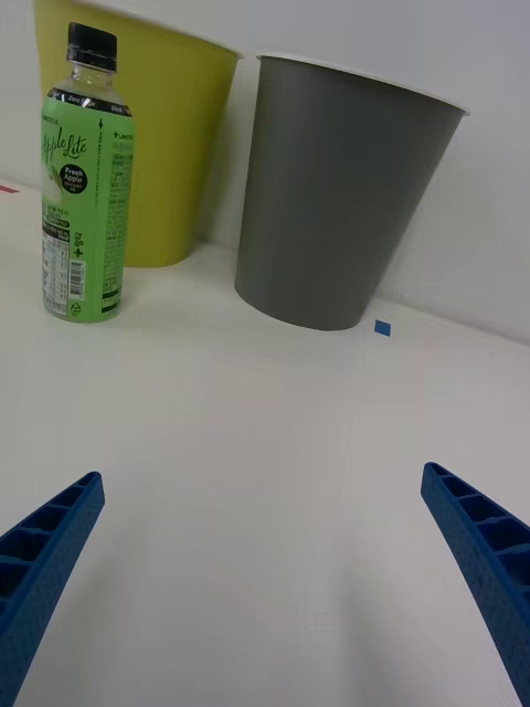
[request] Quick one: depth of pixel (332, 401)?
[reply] 13.9 inches
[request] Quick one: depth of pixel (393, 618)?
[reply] 8.1 inches
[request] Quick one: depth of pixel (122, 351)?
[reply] 13.4 inches
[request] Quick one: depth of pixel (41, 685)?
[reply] 6.0 inches
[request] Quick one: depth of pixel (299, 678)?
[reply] 6.9 inches
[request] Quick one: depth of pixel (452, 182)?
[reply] 20.4 inches
